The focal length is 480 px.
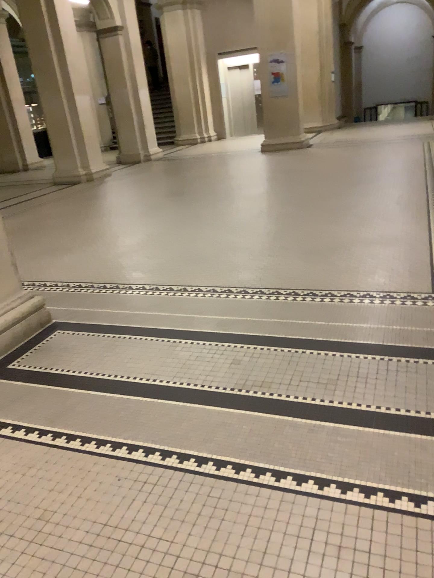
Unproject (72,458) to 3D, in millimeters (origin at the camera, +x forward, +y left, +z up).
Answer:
(2043, 615, -753)

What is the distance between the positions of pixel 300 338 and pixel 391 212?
9.07 ft

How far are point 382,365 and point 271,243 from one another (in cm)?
228

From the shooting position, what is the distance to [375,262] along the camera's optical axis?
3807 mm

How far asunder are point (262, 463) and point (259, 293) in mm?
1742

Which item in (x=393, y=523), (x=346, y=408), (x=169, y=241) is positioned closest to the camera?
(x=393, y=523)

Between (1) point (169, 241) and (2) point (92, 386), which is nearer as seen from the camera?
(2) point (92, 386)

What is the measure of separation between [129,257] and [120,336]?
5.20 ft

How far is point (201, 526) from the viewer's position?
5.35ft

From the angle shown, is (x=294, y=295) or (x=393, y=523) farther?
(x=294, y=295)

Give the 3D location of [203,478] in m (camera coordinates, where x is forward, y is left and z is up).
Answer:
(1.84, 0.05, -0.75)

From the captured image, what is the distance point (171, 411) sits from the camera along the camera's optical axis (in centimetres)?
228

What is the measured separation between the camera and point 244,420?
2.15 m

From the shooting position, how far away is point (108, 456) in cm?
203

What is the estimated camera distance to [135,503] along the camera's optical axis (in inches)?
69.4

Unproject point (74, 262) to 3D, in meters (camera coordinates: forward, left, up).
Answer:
(4.62, 1.37, 0.20)

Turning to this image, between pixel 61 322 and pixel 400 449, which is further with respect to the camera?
pixel 61 322

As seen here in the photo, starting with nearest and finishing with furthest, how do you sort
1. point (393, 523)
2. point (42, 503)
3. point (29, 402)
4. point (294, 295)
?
1. point (393, 523)
2. point (42, 503)
3. point (29, 402)
4. point (294, 295)

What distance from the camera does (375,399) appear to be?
2166 mm

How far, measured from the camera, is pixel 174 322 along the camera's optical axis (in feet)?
10.5

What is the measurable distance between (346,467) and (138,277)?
267cm

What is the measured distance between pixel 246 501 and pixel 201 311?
174 centimetres

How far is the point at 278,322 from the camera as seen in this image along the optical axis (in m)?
3.02
